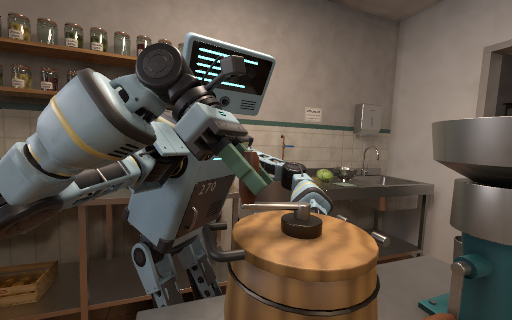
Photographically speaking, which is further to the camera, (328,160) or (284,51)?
(328,160)

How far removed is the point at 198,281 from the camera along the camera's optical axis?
1064 millimetres

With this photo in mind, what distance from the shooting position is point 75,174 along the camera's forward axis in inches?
13.49

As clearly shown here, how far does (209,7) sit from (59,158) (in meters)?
2.203

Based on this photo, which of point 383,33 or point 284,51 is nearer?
point 284,51

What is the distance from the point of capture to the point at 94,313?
5.228 ft

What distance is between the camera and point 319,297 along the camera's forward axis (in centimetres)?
23.9

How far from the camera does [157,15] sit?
1.896 meters

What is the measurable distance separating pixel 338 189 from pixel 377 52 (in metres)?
1.886

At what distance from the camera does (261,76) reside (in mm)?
806

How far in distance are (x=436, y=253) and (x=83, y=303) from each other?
3.075 meters

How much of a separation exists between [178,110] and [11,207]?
0.271 m

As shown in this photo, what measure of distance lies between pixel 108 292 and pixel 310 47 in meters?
2.717

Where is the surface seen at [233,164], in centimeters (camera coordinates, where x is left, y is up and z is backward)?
(2.9, -0.6, -29.6)

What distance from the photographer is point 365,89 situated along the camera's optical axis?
2697 millimetres

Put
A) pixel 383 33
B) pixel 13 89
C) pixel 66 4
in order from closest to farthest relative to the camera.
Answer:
pixel 13 89
pixel 66 4
pixel 383 33

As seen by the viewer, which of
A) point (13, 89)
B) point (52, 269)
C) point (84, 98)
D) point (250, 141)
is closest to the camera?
point (84, 98)

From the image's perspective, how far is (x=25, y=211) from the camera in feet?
1.063

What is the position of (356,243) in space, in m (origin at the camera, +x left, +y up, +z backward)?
(-0.133, -0.111, -0.303)

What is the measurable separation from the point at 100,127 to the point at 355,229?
1.258ft

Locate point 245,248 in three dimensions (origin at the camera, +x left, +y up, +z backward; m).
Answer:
(0.013, -0.107, -0.277)

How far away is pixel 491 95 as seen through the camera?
2.026m

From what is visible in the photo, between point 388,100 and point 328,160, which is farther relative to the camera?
point 388,100
